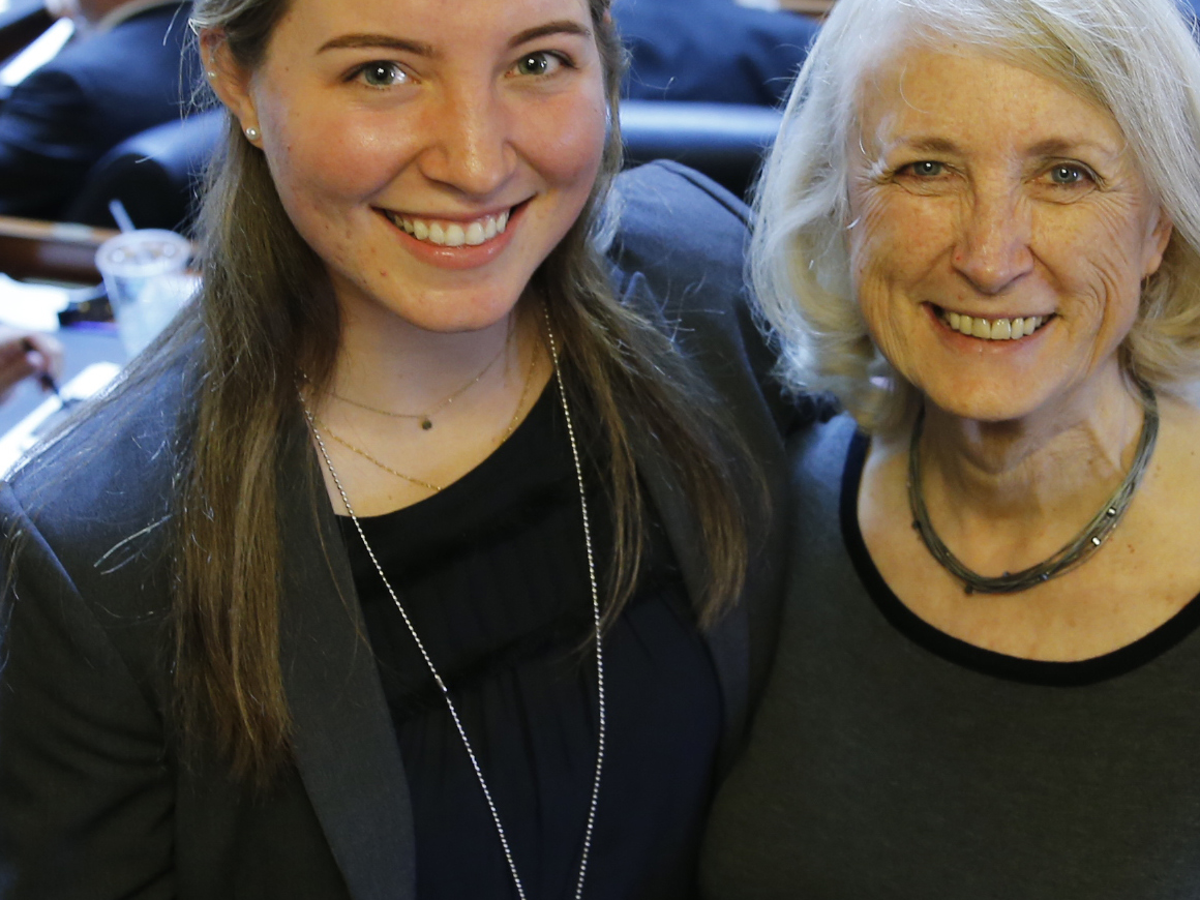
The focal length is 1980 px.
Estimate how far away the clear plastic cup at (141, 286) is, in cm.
255.3
